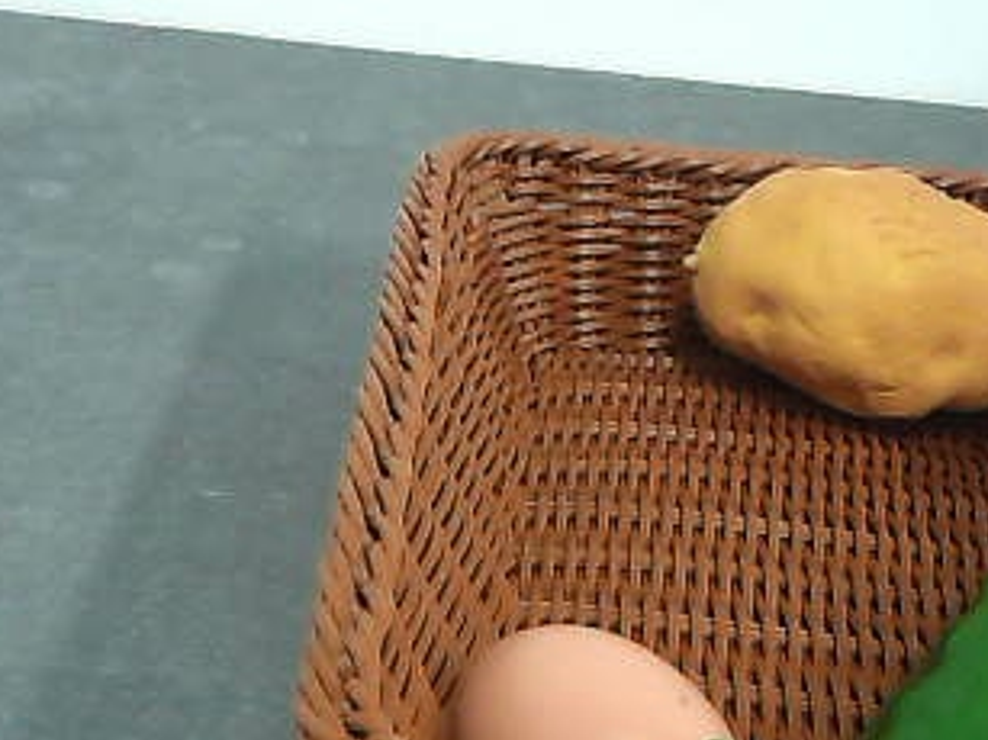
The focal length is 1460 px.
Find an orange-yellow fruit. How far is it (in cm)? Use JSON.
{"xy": [870, 287], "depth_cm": 37.0}
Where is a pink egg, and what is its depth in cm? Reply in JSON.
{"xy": [584, 722], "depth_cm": 24.8}
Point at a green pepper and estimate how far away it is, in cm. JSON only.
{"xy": [970, 699], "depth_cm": 27.2}
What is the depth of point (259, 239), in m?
0.512
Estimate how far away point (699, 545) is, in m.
0.358
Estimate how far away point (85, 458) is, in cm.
38.3
